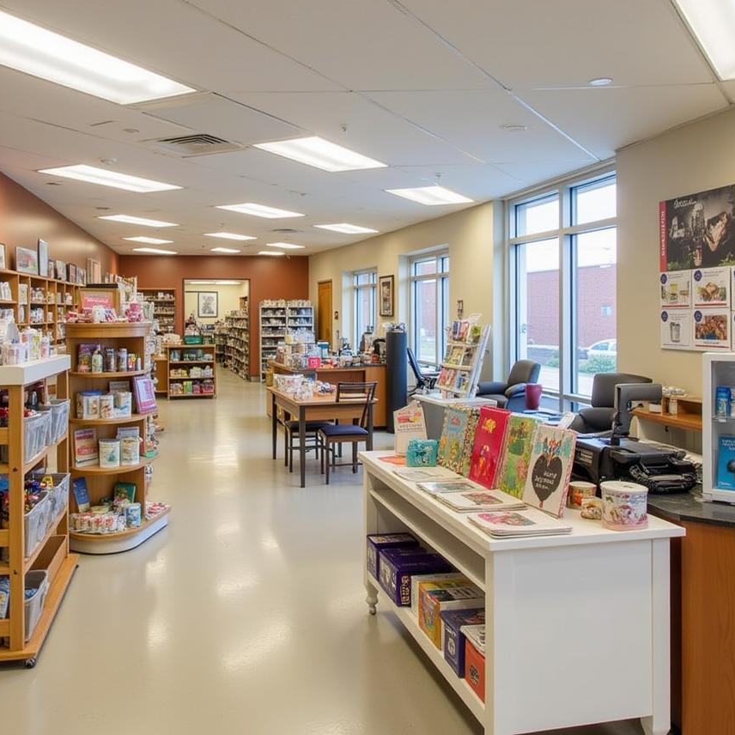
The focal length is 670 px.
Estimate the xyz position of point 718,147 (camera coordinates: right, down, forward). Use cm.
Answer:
(265, -167, 520)

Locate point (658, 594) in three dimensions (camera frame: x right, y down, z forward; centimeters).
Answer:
(103, 81, 240)

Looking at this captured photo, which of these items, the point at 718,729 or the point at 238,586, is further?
the point at 238,586

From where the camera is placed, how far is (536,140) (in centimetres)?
601

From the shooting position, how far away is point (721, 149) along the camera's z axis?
517cm

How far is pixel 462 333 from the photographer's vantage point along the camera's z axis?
29.1ft

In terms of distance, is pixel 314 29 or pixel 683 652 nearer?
pixel 683 652

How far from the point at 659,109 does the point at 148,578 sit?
4923 millimetres

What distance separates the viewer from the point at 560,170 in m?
7.32

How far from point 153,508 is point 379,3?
12.8 feet

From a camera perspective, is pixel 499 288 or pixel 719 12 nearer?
pixel 719 12

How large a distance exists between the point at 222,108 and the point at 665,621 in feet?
14.5

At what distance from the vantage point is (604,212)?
23.8ft

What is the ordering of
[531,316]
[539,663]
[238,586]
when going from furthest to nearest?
[531,316]
[238,586]
[539,663]

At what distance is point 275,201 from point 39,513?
6.47 meters

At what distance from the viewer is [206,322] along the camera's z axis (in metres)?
22.6

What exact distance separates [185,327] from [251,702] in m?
14.9

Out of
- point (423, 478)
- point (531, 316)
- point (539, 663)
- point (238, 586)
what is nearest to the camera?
point (539, 663)

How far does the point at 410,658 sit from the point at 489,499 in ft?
3.52

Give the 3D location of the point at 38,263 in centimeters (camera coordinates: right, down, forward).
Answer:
(-430, -136, 856)

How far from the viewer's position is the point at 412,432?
357 centimetres

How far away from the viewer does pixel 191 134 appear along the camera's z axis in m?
5.70

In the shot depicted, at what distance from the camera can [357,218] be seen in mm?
10713
